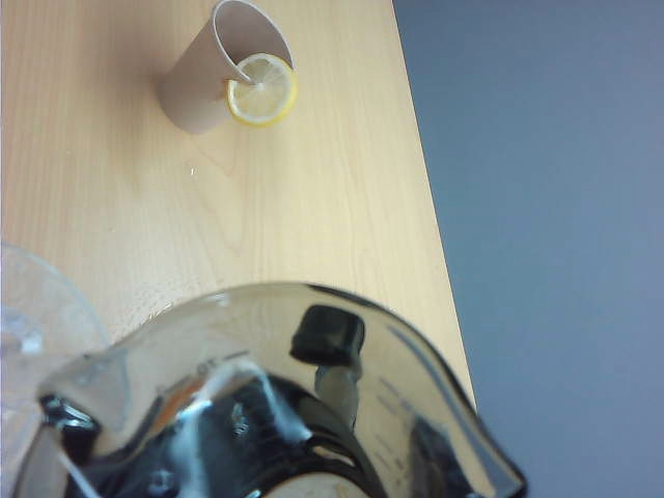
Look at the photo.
[request] How far back from the lens is the point at (576, 427)? I need it in m.
[reply] 0.547 meters
[request] Tell me: the point at (175, 18) or the point at (379, 118), which is nearer the camera?
[reply] the point at (175, 18)
[request] Compute the depth of the point at (469, 218) in camera coordinates. I need it in m.
[reply] 0.676 meters
